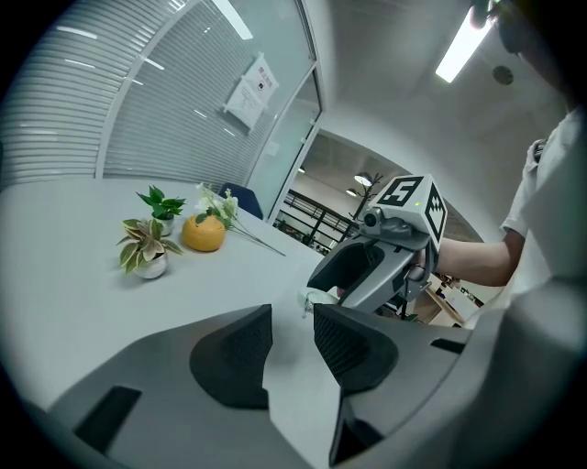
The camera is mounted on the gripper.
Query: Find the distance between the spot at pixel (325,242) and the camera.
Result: The depth is 247.0 cm.
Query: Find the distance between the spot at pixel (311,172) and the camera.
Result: The depth is 308.3 cm.
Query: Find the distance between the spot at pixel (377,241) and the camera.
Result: The depth is 16.7 cm.
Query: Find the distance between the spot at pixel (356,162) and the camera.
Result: The depth is 259.0 cm.
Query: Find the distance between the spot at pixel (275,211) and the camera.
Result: The depth is 223.5 cm.
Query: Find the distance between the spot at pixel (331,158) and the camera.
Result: The depth is 271.6 cm.
